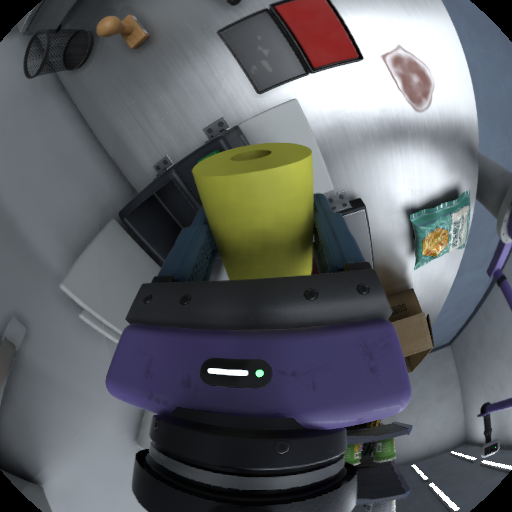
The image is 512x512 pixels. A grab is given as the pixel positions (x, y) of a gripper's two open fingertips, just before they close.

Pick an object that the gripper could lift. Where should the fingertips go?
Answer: [[100, 45], [135, 9]]

